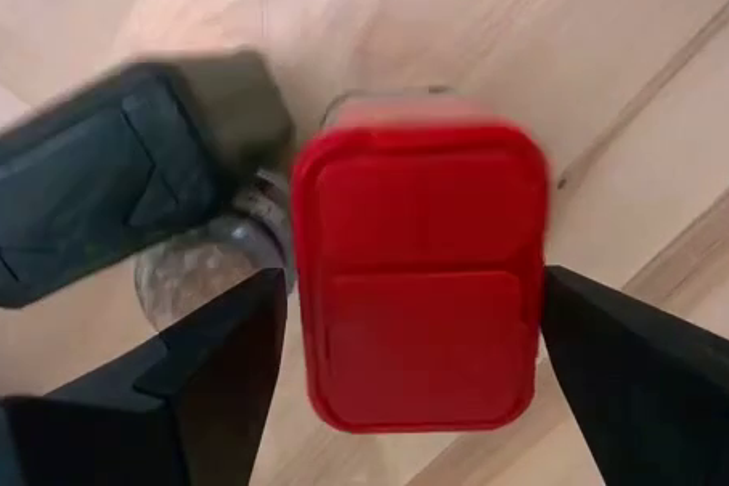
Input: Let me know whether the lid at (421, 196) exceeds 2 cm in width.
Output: Yes
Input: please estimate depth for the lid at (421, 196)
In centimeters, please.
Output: 9.3 cm
